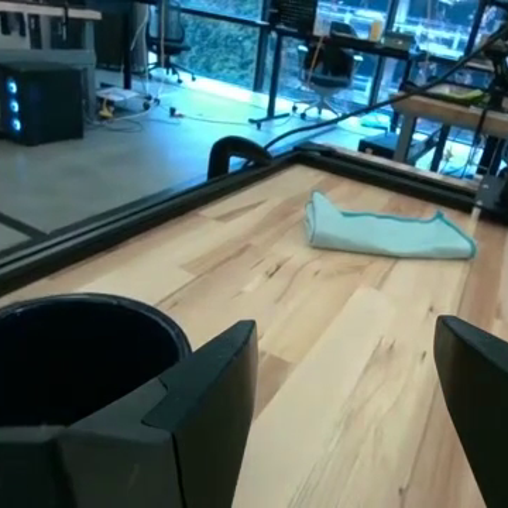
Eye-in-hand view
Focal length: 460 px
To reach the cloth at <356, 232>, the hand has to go right.
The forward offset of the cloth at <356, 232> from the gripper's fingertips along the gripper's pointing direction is 16.7 in.
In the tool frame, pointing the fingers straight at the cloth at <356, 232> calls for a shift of 2.0 in right and 3.9 in down.
